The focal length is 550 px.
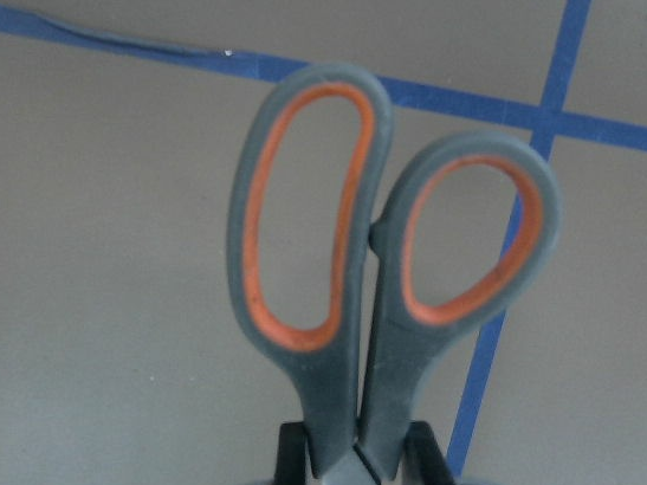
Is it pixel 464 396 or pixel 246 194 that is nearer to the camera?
pixel 246 194

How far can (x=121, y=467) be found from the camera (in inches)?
10.07

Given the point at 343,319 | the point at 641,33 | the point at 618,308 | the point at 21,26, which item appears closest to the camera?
the point at 343,319

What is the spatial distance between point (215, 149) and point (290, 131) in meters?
0.032

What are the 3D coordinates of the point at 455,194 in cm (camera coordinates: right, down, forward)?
(5.7, -2.1, 23.9)

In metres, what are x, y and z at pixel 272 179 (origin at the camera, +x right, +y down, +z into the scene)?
(-0.021, -0.027, 0.231)

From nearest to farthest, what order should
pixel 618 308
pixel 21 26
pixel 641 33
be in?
pixel 21 26 < pixel 641 33 < pixel 618 308

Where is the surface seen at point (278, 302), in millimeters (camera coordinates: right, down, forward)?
(-20, 27, 243)

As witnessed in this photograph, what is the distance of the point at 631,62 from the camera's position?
0.233 meters

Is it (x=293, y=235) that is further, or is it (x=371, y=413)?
(x=293, y=235)

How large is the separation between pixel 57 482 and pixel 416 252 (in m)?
0.201

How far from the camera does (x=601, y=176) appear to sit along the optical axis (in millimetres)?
244

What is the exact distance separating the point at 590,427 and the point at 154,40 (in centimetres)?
26.8

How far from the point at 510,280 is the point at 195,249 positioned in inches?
5.08

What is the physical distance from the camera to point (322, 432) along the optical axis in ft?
0.461

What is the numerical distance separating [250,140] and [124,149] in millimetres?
53

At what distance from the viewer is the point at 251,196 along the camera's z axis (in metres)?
0.214

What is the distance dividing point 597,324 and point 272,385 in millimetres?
155

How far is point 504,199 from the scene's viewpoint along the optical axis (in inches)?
9.52

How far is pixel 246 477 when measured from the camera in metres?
0.262

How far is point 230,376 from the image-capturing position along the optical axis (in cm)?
25.0

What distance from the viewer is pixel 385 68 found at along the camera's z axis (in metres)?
0.225

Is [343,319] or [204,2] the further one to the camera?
[204,2]
